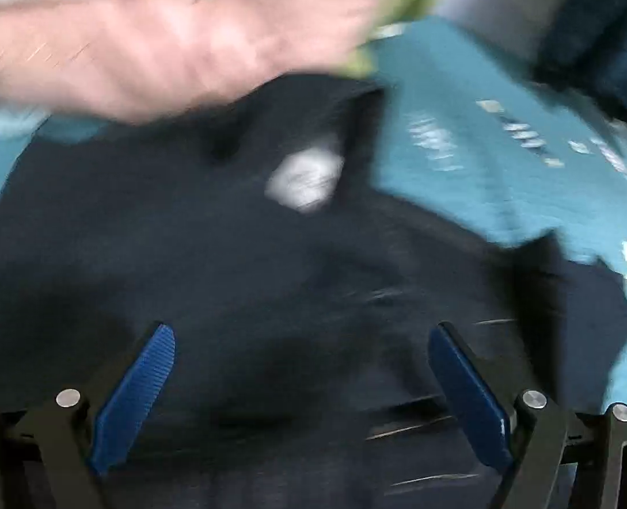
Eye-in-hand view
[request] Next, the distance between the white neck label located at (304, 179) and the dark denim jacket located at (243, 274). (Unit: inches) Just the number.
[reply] 3
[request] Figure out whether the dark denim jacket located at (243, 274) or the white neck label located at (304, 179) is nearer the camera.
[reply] dark denim jacket
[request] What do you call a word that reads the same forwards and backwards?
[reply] A palindrome
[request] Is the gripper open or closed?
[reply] Open
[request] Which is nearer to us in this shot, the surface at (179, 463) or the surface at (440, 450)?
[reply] surface at (179, 463)
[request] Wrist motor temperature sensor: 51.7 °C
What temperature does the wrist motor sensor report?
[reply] The wrist motor sensor reports 51.7 °C.
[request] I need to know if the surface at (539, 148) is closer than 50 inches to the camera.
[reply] yep
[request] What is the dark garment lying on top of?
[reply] A teal fabric surface
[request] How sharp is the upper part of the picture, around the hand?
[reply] It is blurry and out of focus there.
